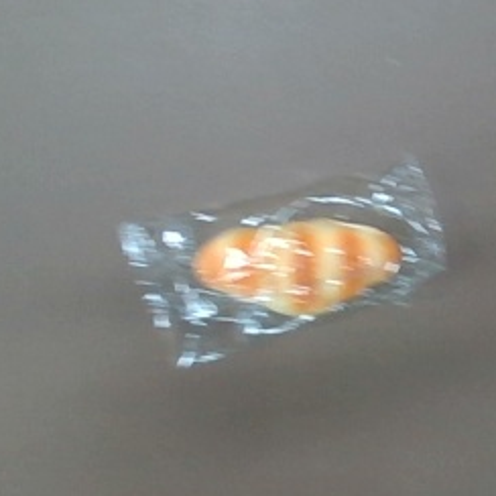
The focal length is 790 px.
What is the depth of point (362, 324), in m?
0.54
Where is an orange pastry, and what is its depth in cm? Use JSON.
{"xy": [299, 267], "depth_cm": 49.9}
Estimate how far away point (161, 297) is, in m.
0.53
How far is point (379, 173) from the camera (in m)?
0.52
